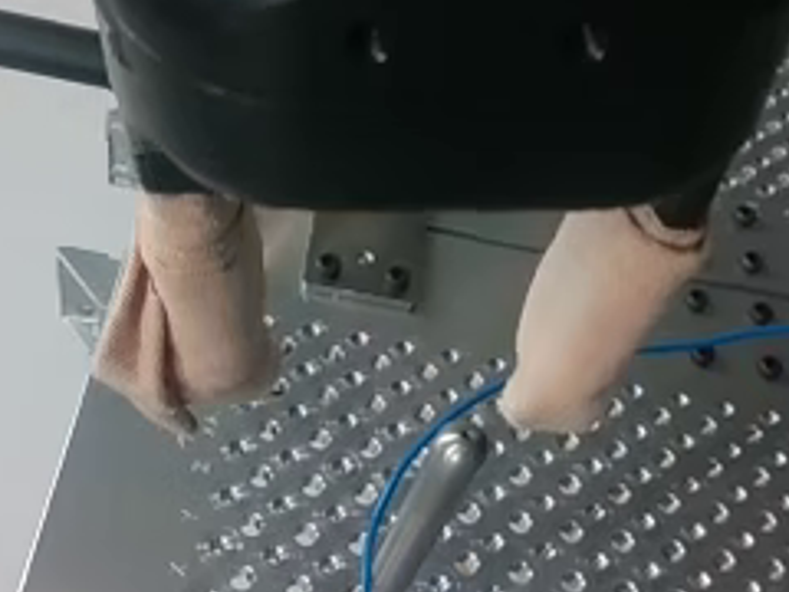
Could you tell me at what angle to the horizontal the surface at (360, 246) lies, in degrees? 2 deg
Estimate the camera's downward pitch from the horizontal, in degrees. 51 deg
